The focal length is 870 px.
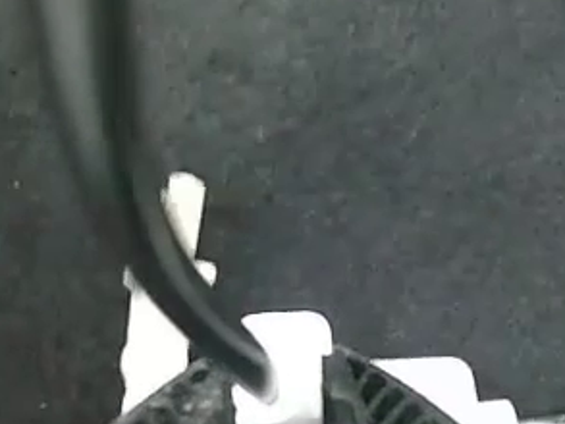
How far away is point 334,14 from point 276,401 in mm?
93

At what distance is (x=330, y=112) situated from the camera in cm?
17.8

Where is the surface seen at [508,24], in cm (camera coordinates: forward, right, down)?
(18.3, 4.7, -3.9)

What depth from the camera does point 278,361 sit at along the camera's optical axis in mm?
122

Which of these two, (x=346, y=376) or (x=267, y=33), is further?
(x=267, y=33)

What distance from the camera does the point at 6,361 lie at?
0.545 feet

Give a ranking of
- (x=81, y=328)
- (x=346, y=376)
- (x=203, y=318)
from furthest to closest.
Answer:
(x=81, y=328), (x=346, y=376), (x=203, y=318)

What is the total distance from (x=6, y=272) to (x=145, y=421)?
0.072 metres

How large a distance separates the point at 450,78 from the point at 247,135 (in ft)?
0.142

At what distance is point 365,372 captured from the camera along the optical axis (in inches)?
4.82

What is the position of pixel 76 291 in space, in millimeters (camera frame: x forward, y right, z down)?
(169, -39, 15)

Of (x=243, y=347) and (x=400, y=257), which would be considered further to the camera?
(x=400, y=257)

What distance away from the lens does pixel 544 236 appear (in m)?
0.172

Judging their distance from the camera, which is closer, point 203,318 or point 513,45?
point 203,318

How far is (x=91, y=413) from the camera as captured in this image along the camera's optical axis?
0.164 m

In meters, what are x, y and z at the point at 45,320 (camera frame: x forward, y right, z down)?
(0.168, -0.045, 0.021)

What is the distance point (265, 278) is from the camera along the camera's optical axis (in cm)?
17.0

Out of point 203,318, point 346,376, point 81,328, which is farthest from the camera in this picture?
point 81,328

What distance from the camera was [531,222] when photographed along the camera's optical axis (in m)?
0.173

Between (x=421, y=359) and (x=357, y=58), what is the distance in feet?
0.206

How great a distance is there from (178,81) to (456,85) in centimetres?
5.7

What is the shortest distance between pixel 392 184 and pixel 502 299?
3.2 cm

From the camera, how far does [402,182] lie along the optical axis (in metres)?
0.175
